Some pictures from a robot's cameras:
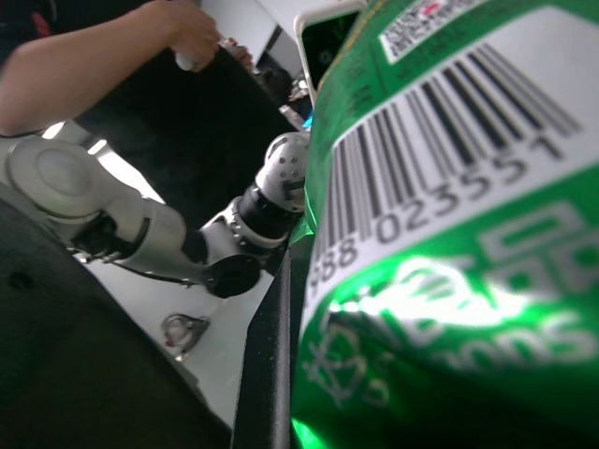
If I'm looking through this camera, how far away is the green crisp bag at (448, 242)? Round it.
about 0.06 m
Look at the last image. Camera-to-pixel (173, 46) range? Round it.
about 0.62 m
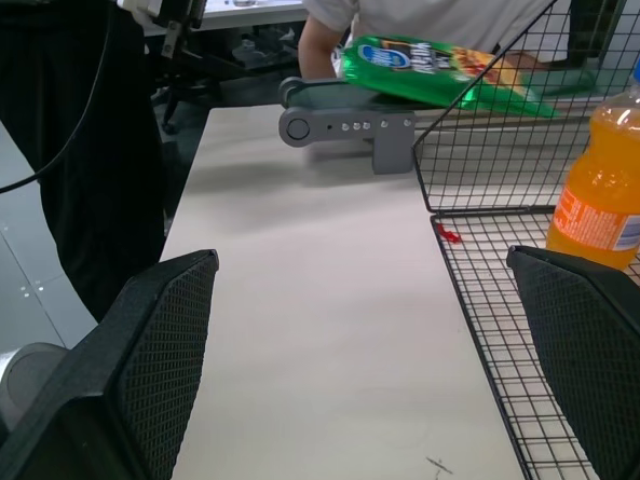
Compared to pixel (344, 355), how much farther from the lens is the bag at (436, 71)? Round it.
about 0.15 m
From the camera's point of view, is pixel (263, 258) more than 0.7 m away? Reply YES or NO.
NO
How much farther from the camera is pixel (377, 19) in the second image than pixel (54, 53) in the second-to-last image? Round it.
0.27 m
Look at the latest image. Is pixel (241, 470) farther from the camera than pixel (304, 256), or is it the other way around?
pixel (304, 256)
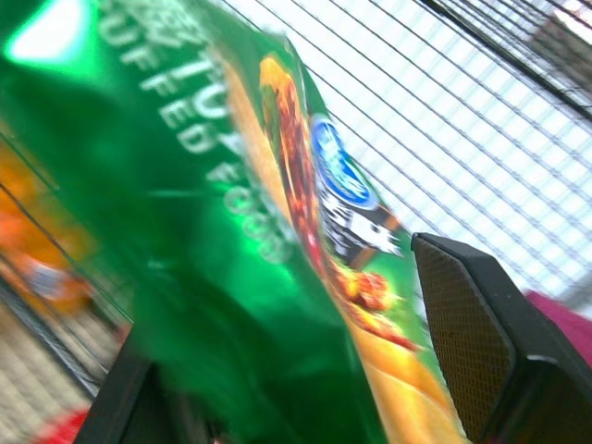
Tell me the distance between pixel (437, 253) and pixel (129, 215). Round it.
about 0.07 m
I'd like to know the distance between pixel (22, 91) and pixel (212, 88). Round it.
about 0.03 m
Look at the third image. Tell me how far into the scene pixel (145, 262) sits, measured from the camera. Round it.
about 0.07 m
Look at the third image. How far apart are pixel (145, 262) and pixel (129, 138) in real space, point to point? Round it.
about 0.02 m
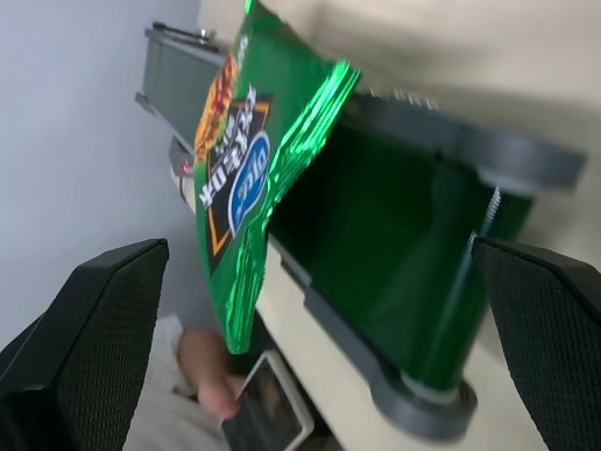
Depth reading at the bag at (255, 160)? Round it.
about 0.21 m
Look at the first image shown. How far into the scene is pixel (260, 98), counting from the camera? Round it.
about 0.88 m
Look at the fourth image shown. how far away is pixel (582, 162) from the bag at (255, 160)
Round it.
about 0.13 m
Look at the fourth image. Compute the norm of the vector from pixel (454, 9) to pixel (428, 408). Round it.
about 0.21 m
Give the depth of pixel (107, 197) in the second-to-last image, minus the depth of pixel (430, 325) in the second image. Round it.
-0.23 m
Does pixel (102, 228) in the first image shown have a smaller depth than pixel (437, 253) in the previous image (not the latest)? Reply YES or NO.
NO
